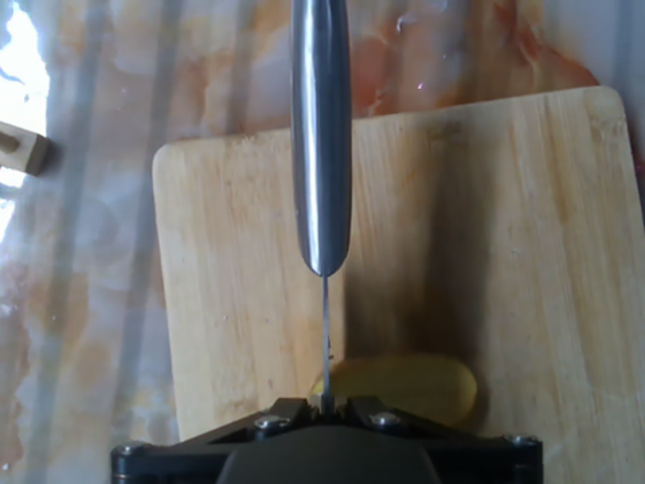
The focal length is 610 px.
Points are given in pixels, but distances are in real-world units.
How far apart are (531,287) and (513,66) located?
0.115m

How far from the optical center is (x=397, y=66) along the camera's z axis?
12.40 inches

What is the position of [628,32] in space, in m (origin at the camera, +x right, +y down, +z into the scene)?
(0.160, -0.109, 0.313)

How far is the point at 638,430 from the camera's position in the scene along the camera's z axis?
284 mm

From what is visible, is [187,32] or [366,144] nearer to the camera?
[366,144]

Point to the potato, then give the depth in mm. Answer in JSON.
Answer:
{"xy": [410, 383], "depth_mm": 283}

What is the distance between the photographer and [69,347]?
0.310 meters

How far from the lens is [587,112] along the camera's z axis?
29.3cm

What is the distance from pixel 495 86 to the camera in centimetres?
31.3

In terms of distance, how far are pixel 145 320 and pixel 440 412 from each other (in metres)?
0.152

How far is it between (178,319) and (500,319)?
153 millimetres

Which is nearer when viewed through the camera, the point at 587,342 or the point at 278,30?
the point at 587,342

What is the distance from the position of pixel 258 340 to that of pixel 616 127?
201mm

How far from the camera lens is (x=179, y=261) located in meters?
0.291

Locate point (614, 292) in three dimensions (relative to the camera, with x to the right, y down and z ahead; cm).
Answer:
(14.0, 2.4, 28.8)

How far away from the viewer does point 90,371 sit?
1.015 ft

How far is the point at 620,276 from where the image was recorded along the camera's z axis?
288mm
